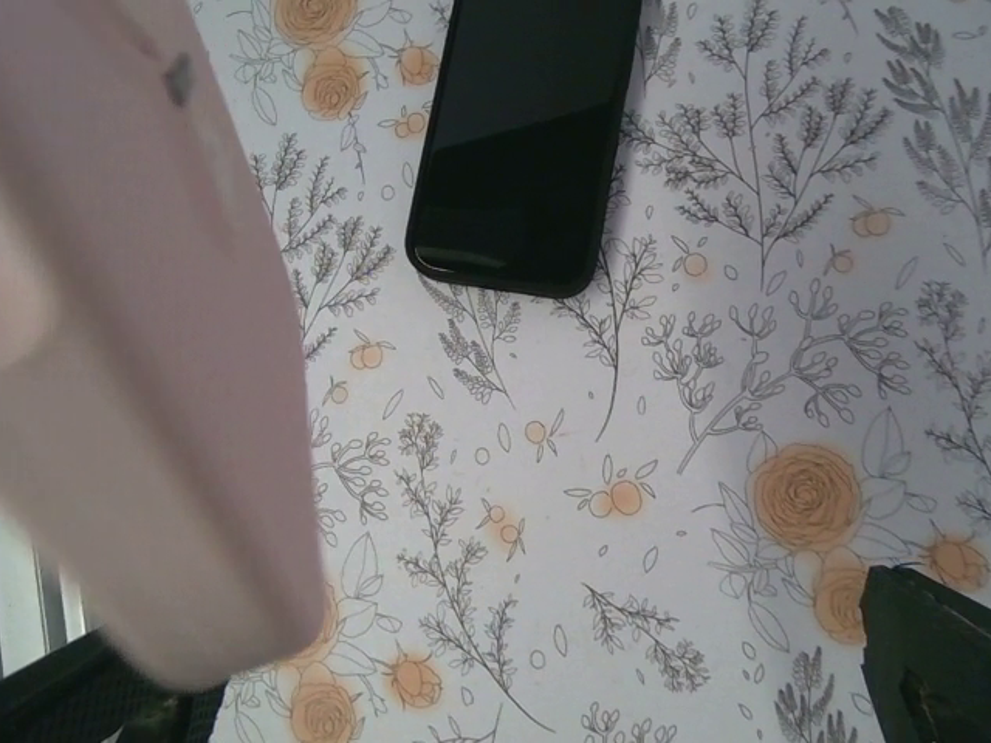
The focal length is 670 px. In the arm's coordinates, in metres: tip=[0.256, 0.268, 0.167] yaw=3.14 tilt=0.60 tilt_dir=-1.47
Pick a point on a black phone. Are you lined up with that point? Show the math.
Black phone: at (522, 135)
Going straight down, the gripper lands at: (585, 529)
Gap right in the picture ~ -0.022 m
Gap up in the picture ~ 0.153 m
Picture right, in the arm's axes = (cos(yaw), sin(yaw)) = (cos(3.14), sin(3.14)) = (-1.000, 0.002)
Picture up, in the arm's axes = (-sin(yaw), cos(yaw)) = (-0.002, -1.000)
Move = gap right * picture right + gap up * picture up = -0.022 * (-1.000, 0.002) + 0.153 * (-0.002, -1.000) = (0.022, -0.153) m
New position = tip + move = (0.256, 0.268) + (0.022, -0.153) = (0.278, 0.115) m
Length of the move = sqrt(0.022**2 + (-0.153)**2) = 0.155 m
Lined up (within 0.02 m)? 0.155 >= 0.02, so no
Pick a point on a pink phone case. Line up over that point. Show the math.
Pink phone case: at (89, 349)
Going straight down, the gripper lands at: (585, 529)
Gap right in the picture ~ -0.015 m
Gap up in the picture ~ 0.025 m
Picture right, in the arm's axes = (cos(yaw), sin(yaw)) = (cos(3.14), sin(3.14)) = (-1.000, 0.002)
Picture up, in the arm's axes = (-sin(yaw), cos(yaw)) = (-0.002, -1.000)
Move = gap right * picture right + gap up * picture up = -0.015 * (-1.000, 0.002) + 0.025 * (-0.002, -1.000) = (0.015, -0.025) m
New position = tip + move = (0.256, 0.268) + (0.015, -0.025) = (0.271, 0.243) m
Length of the move = sqrt(0.015**2 + (-0.025)**2) = 0.029 m
Lined up already (within 0.02 m)? 0.029 >= 0.02, so no
